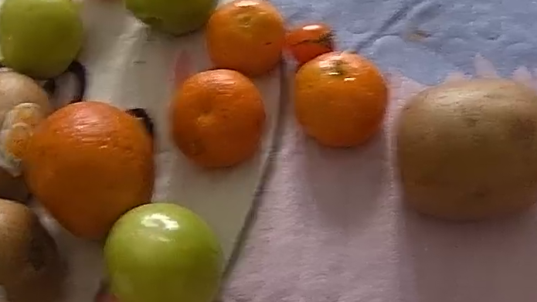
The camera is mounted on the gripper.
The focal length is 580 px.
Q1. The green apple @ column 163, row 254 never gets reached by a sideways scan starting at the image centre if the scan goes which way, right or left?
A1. right

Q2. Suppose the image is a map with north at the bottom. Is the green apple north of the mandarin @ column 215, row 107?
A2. yes

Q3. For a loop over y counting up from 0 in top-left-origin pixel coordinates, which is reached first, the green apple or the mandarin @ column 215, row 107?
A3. the mandarin

